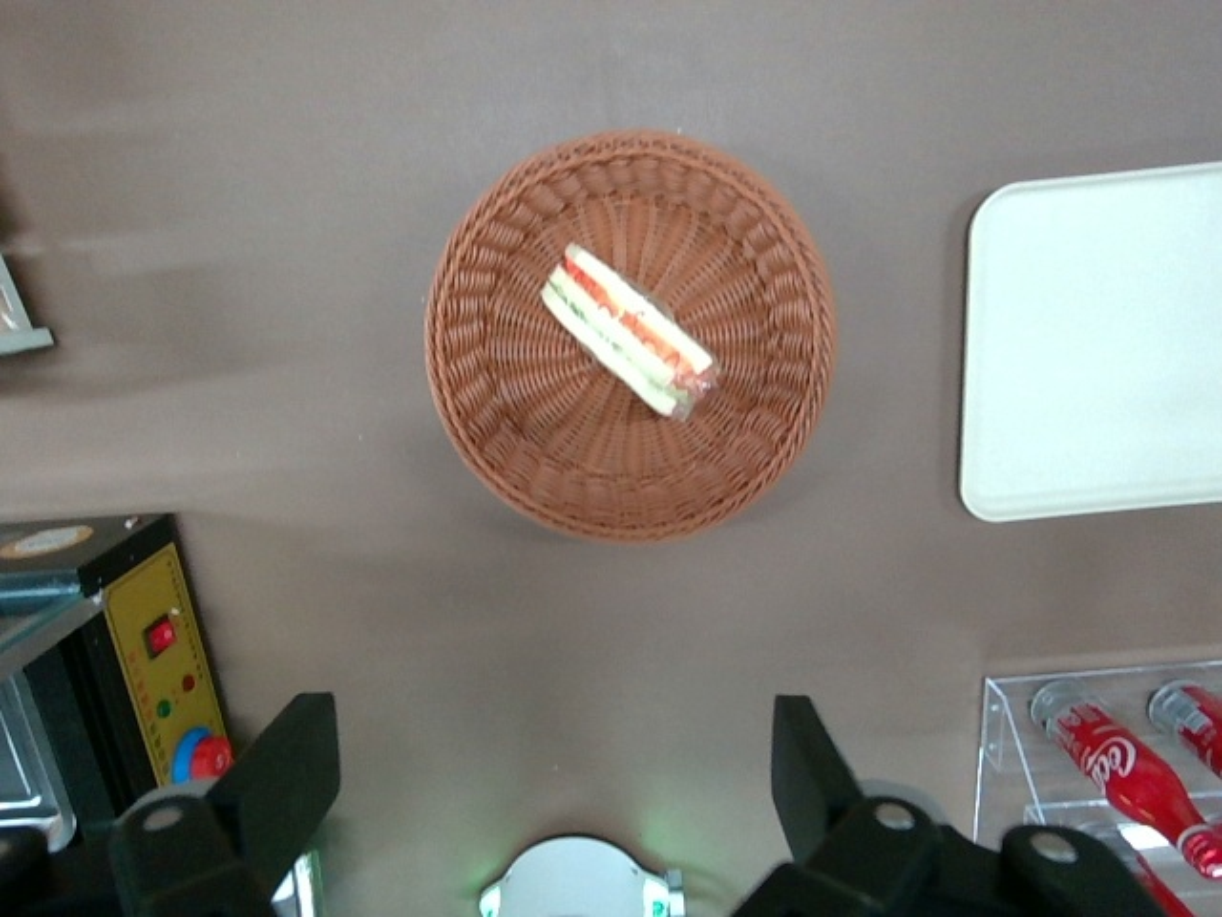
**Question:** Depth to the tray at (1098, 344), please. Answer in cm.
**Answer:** It's 58.0 centimeters away.

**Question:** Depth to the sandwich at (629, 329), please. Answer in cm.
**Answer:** It's 48.8 centimeters away.

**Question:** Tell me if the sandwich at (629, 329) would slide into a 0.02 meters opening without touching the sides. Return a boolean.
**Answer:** false

